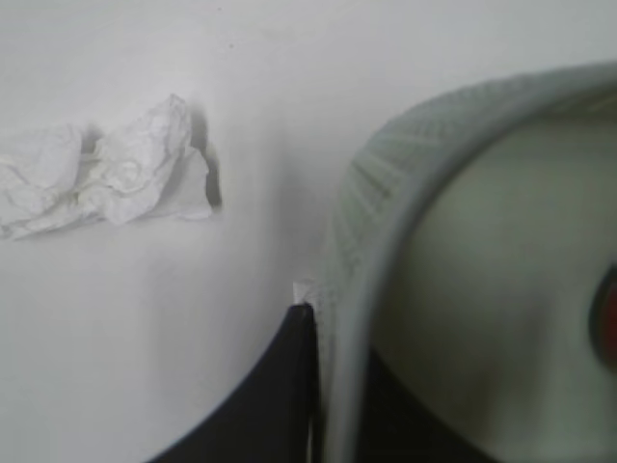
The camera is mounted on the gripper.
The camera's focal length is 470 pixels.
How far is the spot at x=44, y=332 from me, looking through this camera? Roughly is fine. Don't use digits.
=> Seven inches
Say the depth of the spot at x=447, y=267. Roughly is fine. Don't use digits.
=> Six inches
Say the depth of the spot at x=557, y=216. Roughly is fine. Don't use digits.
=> Seven inches
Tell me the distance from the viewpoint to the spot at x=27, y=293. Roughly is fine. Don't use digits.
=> Seven inches
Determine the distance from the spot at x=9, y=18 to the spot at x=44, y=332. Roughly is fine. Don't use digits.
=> Five inches
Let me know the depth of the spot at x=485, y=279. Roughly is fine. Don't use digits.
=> Seven inches
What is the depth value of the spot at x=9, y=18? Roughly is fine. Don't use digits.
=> Seven inches
